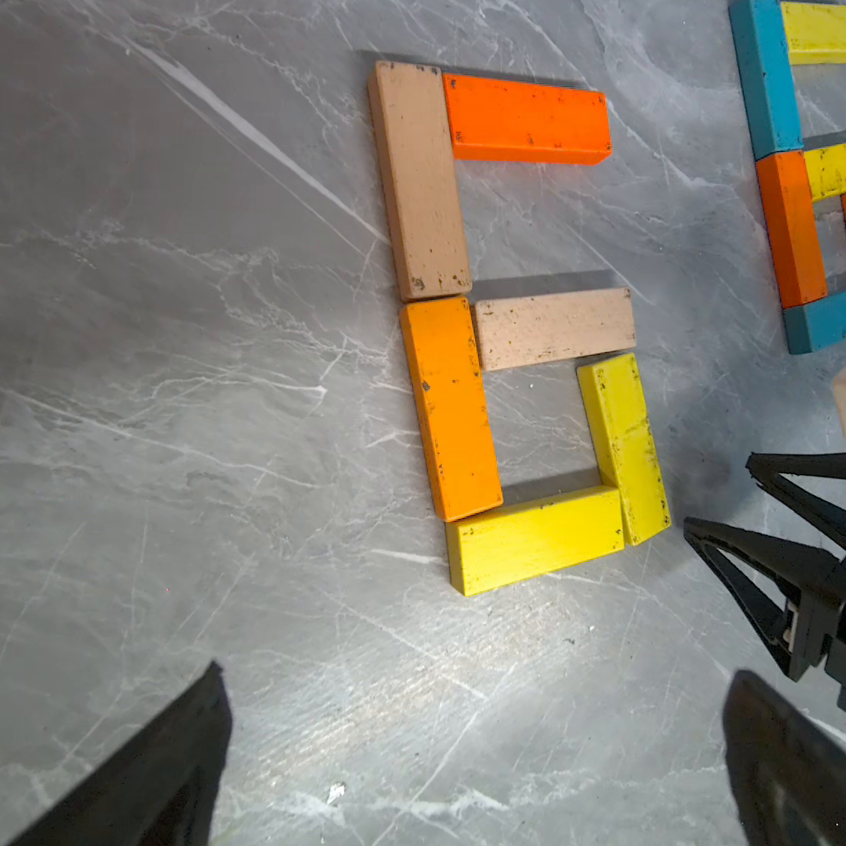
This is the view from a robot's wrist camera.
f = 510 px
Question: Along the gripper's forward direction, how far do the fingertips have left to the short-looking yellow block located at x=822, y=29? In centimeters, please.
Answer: 34.6

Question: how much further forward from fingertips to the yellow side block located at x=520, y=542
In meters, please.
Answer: 0.118

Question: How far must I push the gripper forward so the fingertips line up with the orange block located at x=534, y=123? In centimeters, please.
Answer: 20.5

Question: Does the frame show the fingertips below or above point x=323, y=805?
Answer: above

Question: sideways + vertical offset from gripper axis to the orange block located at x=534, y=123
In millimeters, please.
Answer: right 25 and up 94

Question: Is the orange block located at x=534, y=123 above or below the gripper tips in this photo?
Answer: above

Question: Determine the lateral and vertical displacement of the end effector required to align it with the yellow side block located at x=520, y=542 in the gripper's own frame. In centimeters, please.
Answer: right 1.7 and down 6.4

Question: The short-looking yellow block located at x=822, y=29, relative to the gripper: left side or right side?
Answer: right

